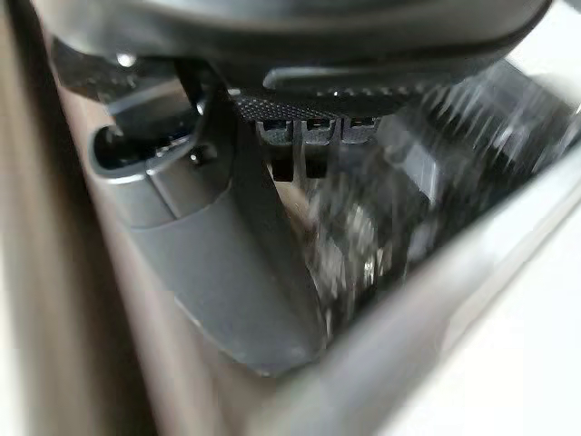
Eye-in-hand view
<question>Camera-wise, pixel 87,107 or pixel 474,380, which is closer? Answer in a sentence.</question>
<answer>Pixel 474,380 is nearer the lens.</answer>
<question>Camera-wise, pixel 498,55 or pixel 18,226, which is closer? Answer in a sentence.</question>
<answer>Pixel 498,55 is nearer the lens.</answer>
<question>Camera-wise, pixel 30,370 or pixel 45,238, which is closer? Answer in a sentence.</question>
<answer>Pixel 30,370 is nearer the lens.</answer>
<question>How distant is pixel 14,296 from pixel 474,380 in centimeters? Tell me briefly.</question>
<answer>~17.2 centimeters</answer>
<question>How far does the camera sit from pixel 14,296 in centimeters? Answer in a sentence.</question>
<answer>The depth is 9.7 centimeters.</answer>
